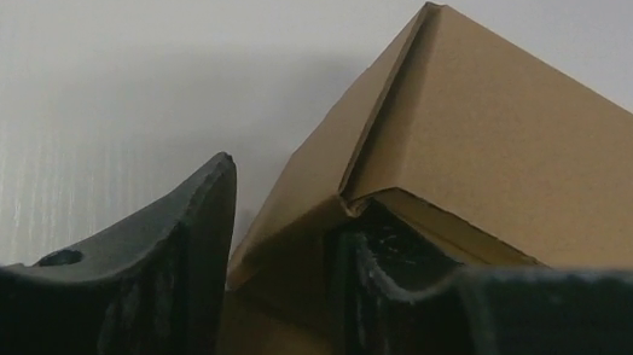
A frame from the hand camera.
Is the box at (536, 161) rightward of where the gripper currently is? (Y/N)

Y.

